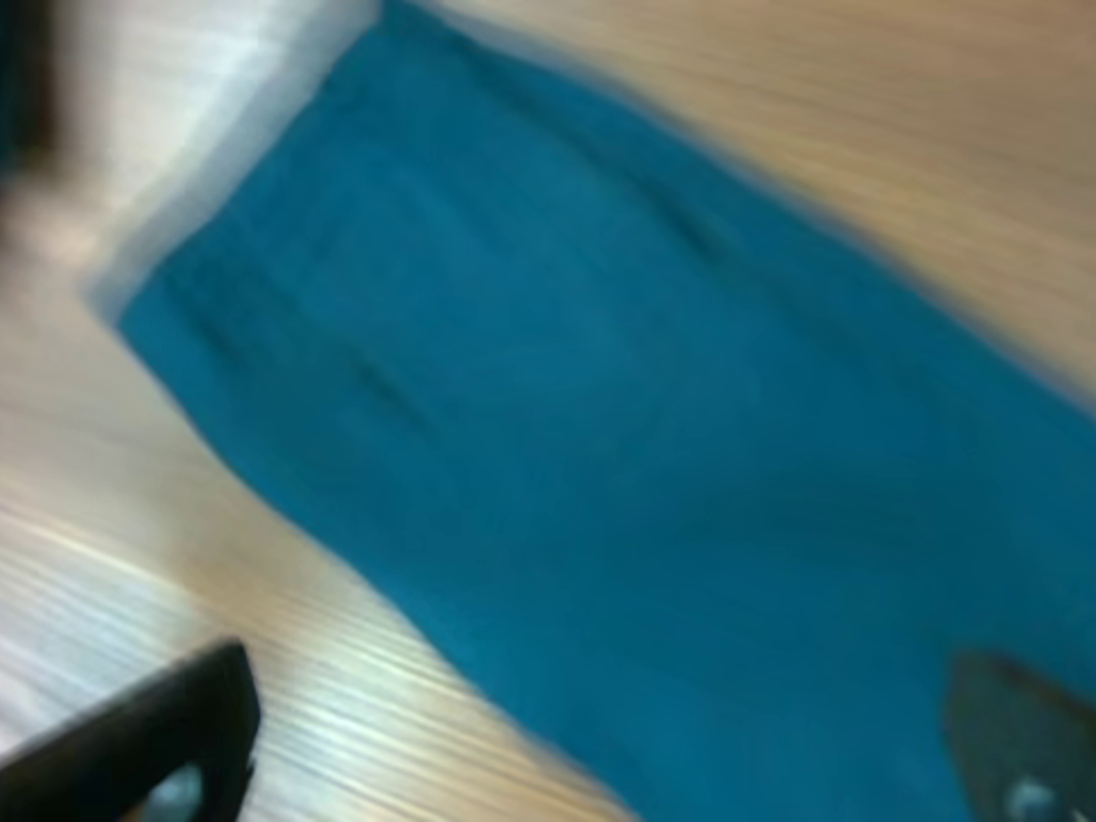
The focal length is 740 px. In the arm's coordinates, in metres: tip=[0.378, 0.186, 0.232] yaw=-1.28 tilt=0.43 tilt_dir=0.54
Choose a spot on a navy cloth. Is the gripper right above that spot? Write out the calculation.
Navy cloth: pixel (702, 487)
Where the gripper would land: (680, 477)
Offset right in the picture ≈ 0.009 m
Offset up in the picture ≈ -0.004 m
Picture right, in the arm's axes = (cos(yaw), sin(yaw)) = (cos(-1.28), sin(-1.28)) = (0.287, -0.958)
Picture up, in the arm's axes = (-sin(yaw), cos(yaw)) = (0.958, 0.287)
Move = offset right × picture right + offset up × picture up = 0.009 × (0.287, -0.958) + (-0.004) × (0.958, 0.287) = (-0.001, -0.010) m
Target = tip + move = (0.378, 0.186) + (-0.001, -0.010) = (0.377, 0.176) m
Length of the move = √((-0.001)² + (-0.010)²) = 0.010 m
Lined up (within 0.02 m)? 0.010 < 0.02, so yes
